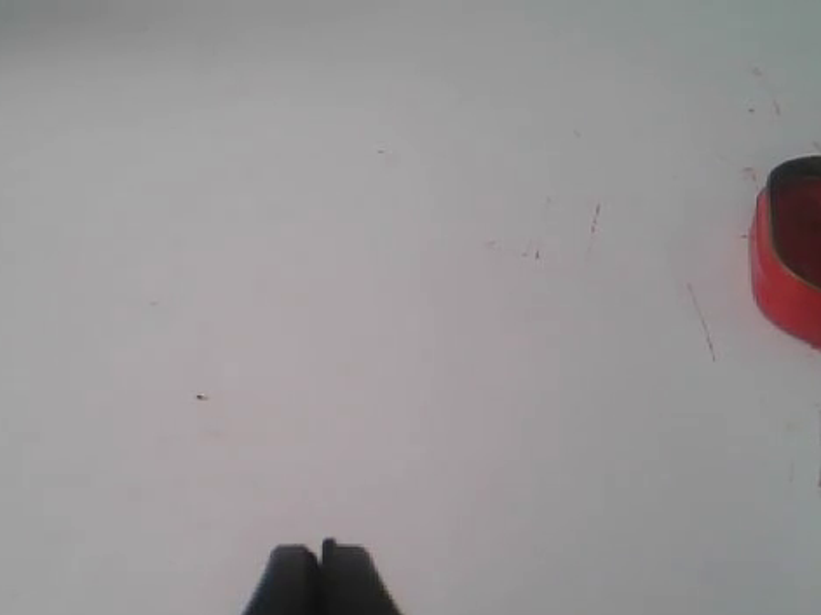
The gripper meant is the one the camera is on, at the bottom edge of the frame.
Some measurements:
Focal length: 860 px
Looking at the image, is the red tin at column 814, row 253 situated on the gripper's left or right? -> Right
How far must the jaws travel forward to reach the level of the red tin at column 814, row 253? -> Approximately 21.6 cm
